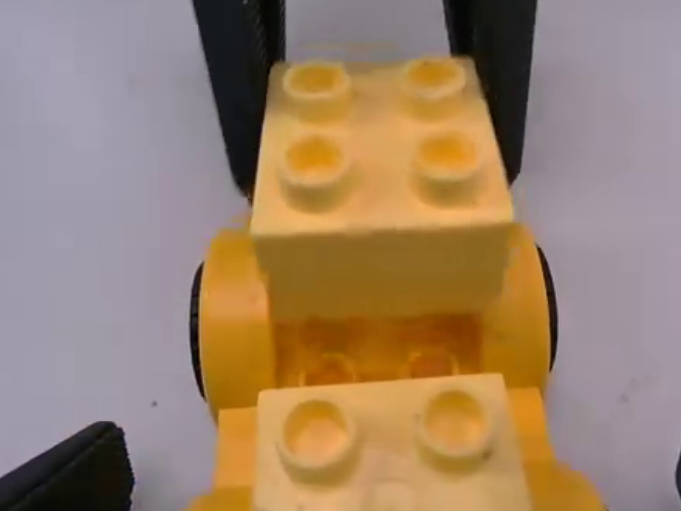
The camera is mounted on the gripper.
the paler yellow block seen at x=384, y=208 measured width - 3 centimeters
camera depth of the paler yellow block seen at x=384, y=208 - 8 centimeters
